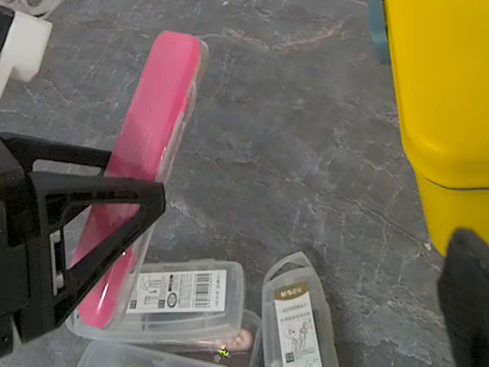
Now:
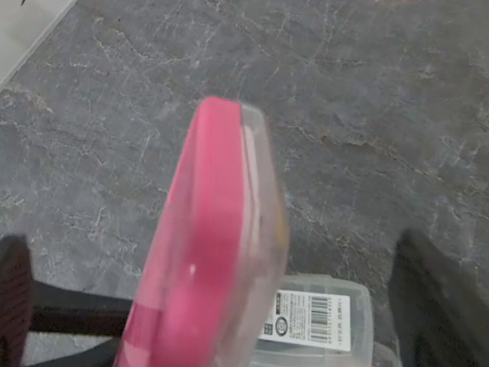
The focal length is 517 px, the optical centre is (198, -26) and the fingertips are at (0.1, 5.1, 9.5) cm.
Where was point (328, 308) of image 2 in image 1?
[209, 281]
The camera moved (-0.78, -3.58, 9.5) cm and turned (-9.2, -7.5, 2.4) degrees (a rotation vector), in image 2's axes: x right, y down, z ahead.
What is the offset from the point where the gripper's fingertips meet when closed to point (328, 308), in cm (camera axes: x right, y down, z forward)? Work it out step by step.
Same point in image 1: (209, 281)
Lens distortion: small
Without the rotation = (209, 281) rotated by (9.2, 7.5, -2.4) degrees = (284, 179)
Shift in y = 179 - 308 = -129 px
Pixels from centre = 179 - (-26) = 205 px
Depth = (focal length * move down - pixels from centre * move ahead) / shift = (517 * (-3.58) - 205 * 9.5) / (-129) = (-1850.86 - 1947.5) / (-129) = -3798.36 / (-129) = 29.4 cm
Right of the camera: about 7.4 cm
Down from the camera: about 17.7 cm
From the fingertips = (right, down, depth) - fingertips = (7.4, 17.7, 29.4) - (0.1, 5.1, 9.5) = (7.3, 12.6, 19.9) cm
Is that point where the fingertips would close? no
